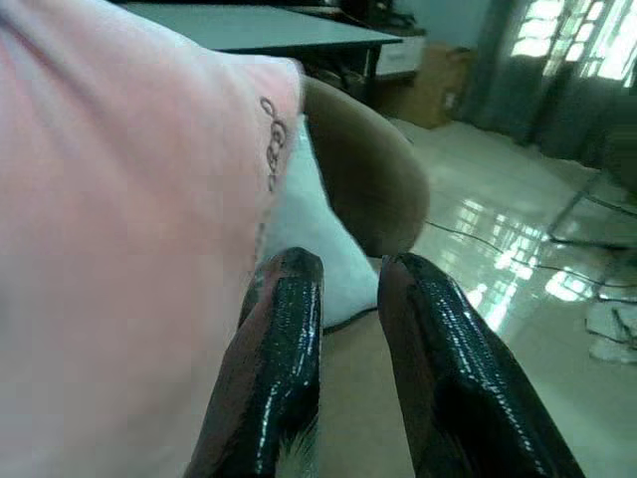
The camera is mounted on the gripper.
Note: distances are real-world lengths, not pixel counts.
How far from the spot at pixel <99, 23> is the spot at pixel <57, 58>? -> Roughly 2.4 cm in a straight line.
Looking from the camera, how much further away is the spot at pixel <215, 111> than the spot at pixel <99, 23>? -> That's about 3.8 cm.
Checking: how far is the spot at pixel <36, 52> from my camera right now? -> 15.8 cm or so.
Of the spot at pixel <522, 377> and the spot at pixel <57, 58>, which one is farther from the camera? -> The spot at pixel <57, 58> is the more distant one.
